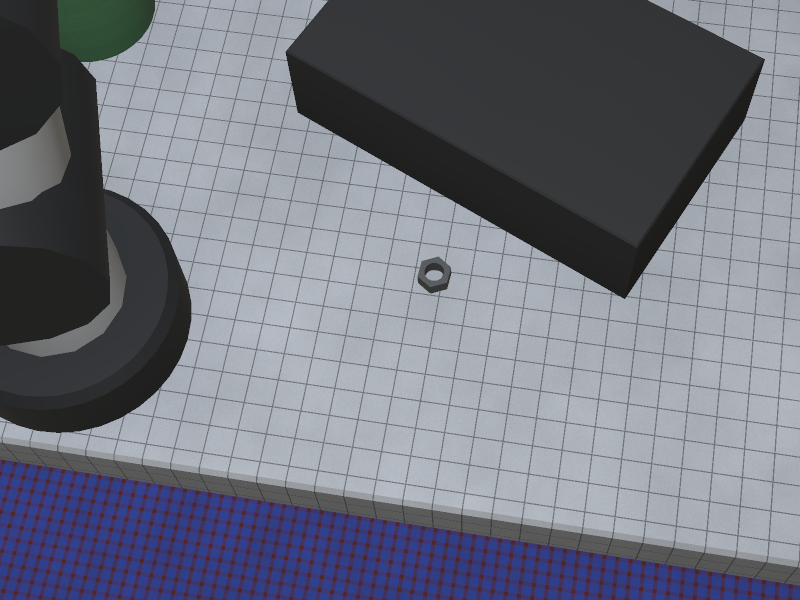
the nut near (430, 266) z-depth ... 60.0 cm
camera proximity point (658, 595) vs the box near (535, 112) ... The box near (535, 112)
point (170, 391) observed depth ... 58.5 cm
